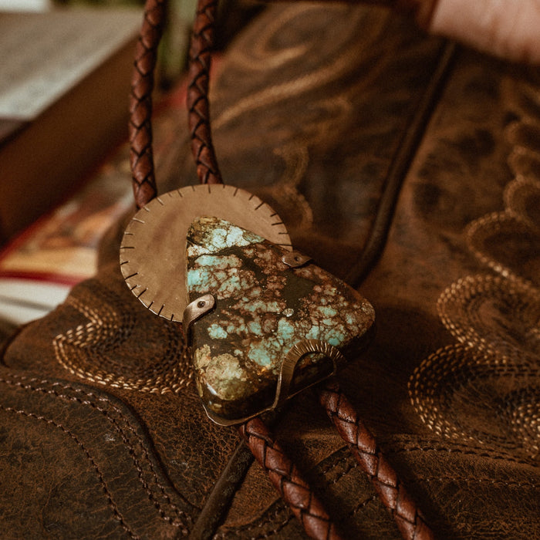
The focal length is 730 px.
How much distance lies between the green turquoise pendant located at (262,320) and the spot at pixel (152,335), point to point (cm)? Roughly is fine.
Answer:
5 centimeters
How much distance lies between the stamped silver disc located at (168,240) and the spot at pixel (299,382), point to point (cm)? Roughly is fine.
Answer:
6 centimeters
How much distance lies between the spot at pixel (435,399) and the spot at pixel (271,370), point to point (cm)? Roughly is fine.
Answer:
7 centimeters
